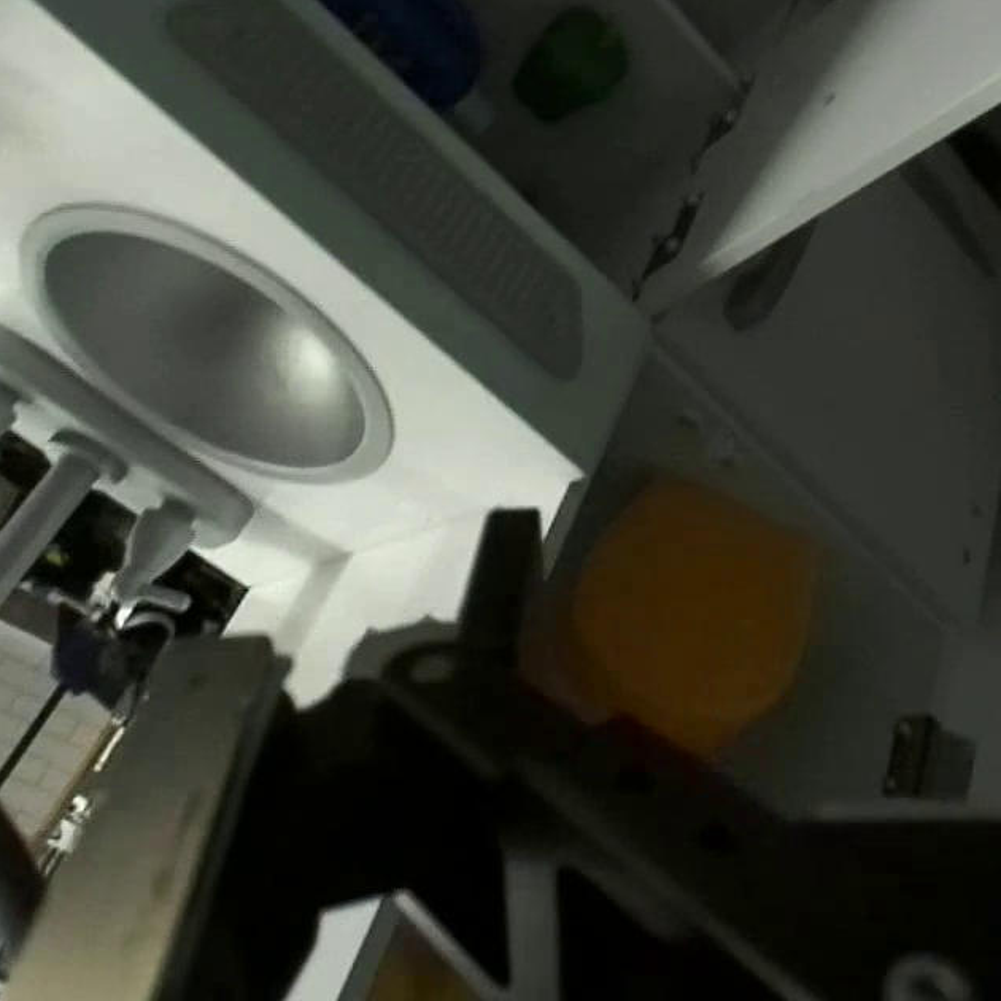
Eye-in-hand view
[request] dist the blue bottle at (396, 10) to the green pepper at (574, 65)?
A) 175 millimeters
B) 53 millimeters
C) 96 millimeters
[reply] C
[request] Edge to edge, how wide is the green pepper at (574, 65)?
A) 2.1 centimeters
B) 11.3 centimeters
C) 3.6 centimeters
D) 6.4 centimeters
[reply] D
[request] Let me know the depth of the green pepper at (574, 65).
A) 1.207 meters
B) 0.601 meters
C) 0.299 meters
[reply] B
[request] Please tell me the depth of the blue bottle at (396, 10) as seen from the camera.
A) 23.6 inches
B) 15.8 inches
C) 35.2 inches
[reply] A
